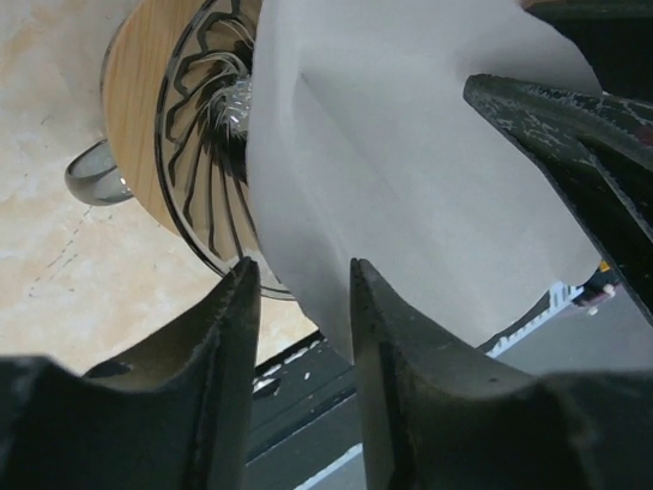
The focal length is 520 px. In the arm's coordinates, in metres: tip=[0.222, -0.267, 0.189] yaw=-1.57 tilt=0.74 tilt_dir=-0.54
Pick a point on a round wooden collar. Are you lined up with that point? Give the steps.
Round wooden collar: pixel (145, 37)
Where the gripper would land if it went straight down: (304, 269)
Gap right in the picture ≈ -0.030 m
Gap up in the picture ≈ 0.067 m
Picture right, in the arm's axes = (cos(yaw), sin(yaw)) = (cos(-1.57), sin(-1.57)) = (0.001, -1.000)
Picture up, in the arm's axes = (-sin(yaw), cos(yaw)) = (1.000, 0.001)
Move = gap right × picture right + gap up × picture up = -0.030 × (0.001, -1.000) + 0.067 × (1.000, 0.001) = (0.067, 0.030) m
New position = tip + move = (0.222, -0.267) + (0.067, 0.030) = (0.289, -0.237) m
Distance to move = √(0.067² + 0.030²) = 0.073 m
Lined up (within 0.02 m)? 0.073 ≥ 0.02, so no
